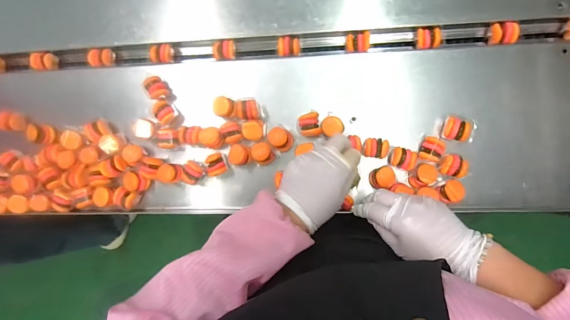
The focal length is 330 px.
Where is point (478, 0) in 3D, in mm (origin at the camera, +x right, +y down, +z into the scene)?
(294, -242, 500)

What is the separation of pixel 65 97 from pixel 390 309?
1.908 ft

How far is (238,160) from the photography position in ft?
1.550

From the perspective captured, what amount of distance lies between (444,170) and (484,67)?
0.517ft

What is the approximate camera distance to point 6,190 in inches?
20.46

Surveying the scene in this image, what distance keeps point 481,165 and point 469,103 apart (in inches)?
3.51

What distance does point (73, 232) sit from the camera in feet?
2.996

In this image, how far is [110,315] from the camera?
336 mm

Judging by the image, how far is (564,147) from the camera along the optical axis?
0.449 metres

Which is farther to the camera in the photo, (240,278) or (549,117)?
(549,117)

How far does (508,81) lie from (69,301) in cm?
159.3

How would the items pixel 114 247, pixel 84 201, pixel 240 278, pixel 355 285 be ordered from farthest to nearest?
pixel 114 247 → pixel 84 201 → pixel 240 278 → pixel 355 285

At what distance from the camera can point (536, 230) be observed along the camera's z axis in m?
1.140

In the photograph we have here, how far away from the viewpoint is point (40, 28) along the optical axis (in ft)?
2.536

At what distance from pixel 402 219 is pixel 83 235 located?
38.59 inches

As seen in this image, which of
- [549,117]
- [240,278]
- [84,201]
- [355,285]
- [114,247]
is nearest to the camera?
[355,285]

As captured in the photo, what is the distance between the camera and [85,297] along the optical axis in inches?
51.87

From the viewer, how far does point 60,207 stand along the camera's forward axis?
500mm

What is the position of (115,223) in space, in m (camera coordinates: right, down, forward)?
(-0.602, 0.226, 1.171)

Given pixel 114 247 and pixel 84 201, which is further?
pixel 114 247

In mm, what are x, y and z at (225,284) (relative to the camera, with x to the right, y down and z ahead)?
(-63, 131, 346)

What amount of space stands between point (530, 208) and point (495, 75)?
19.3 centimetres

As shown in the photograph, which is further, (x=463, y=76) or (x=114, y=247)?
(x=114, y=247)
